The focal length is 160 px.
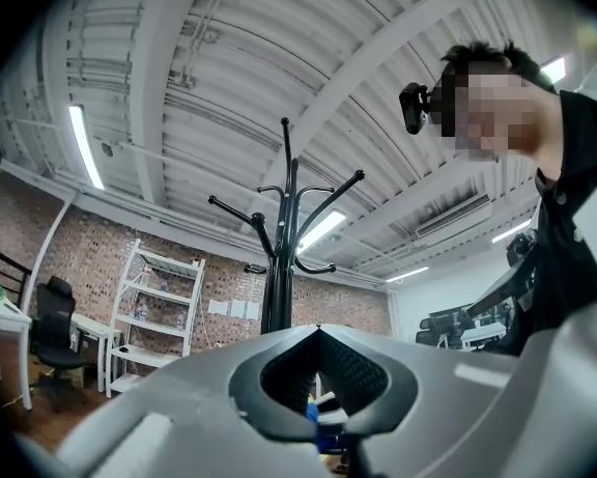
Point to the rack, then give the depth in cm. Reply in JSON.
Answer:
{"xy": [278, 278], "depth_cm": 29.2}

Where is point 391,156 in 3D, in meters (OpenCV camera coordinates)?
(1.076, -1.004, 1.563)

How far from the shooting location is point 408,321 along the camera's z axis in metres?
3.689

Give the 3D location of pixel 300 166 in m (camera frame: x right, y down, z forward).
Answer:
(0.009, -0.891, 1.840)

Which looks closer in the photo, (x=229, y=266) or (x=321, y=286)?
(x=229, y=266)

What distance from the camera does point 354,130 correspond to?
139.4cm

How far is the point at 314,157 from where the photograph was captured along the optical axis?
67.72 inches

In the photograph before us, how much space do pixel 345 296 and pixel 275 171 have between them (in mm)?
3517

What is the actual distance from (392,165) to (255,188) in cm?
185.8

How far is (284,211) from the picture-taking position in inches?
14.82

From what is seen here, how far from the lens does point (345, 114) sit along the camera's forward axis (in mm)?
1275

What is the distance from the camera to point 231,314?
93.31 inches

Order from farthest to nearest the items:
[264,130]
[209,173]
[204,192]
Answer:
[204,192], [209,173], [264,130]

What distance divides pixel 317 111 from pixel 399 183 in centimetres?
146.0

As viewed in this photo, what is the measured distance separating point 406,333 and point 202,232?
5.797m

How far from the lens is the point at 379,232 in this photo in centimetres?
285.7

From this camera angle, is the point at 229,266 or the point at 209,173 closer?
the point at 209,173

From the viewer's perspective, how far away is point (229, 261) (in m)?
2.762
